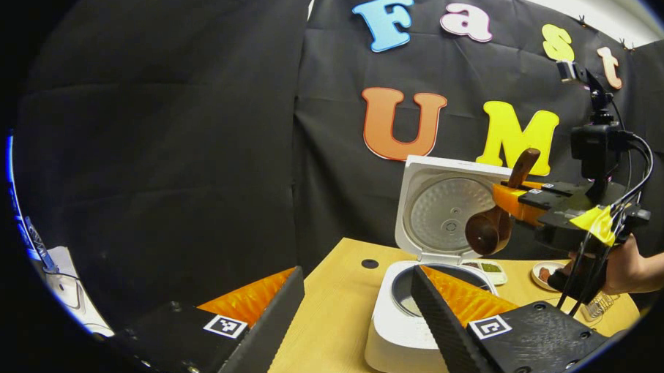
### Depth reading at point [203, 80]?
52.0 cm

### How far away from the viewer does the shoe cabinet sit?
I don't see any shoe cabinet in this image.

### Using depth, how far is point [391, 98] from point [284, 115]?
40.1 cm

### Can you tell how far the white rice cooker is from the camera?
23.3 cm

